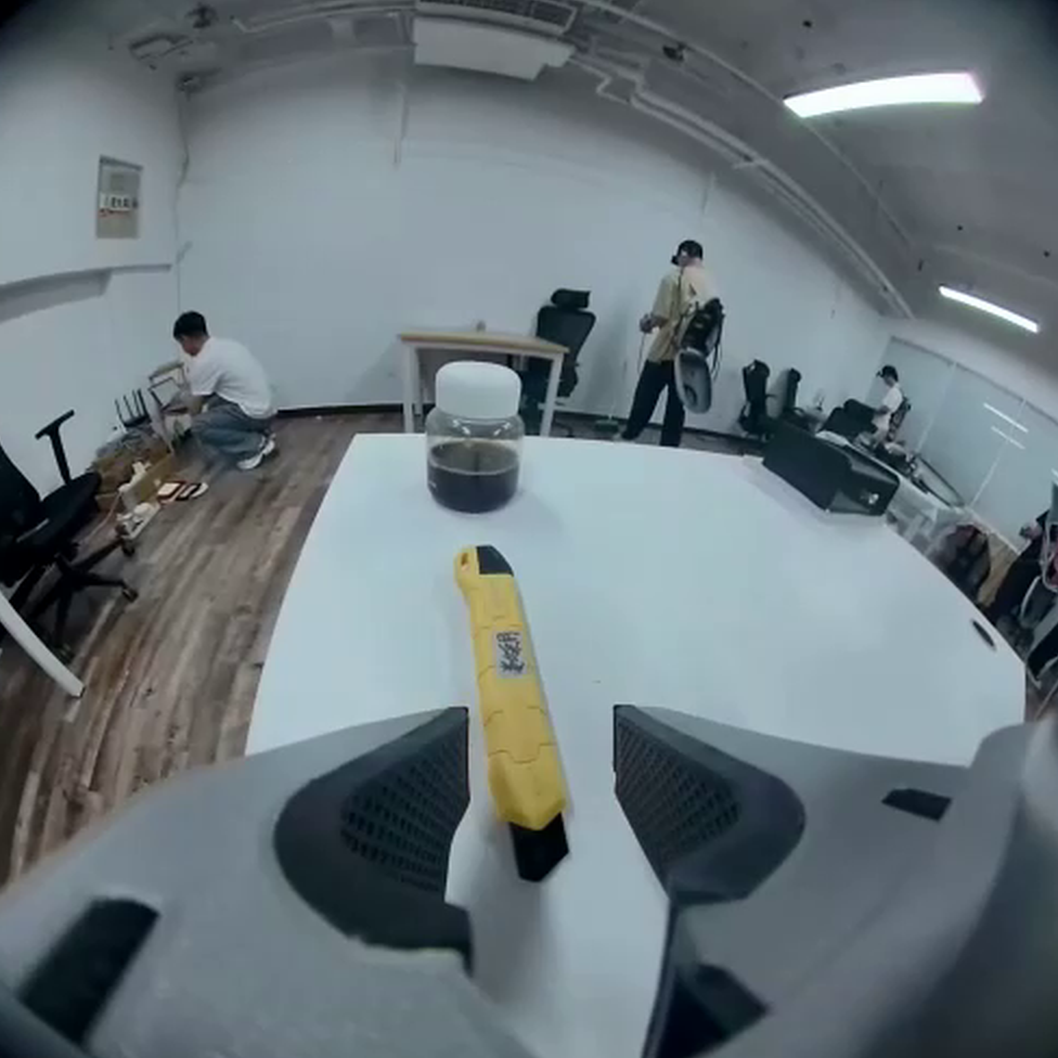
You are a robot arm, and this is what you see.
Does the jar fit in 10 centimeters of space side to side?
yes
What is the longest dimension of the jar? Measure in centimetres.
around 10.7 centimeters
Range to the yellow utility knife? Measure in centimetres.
around 11.2 centimeters
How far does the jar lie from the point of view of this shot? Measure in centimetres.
around 21.5 centimeters
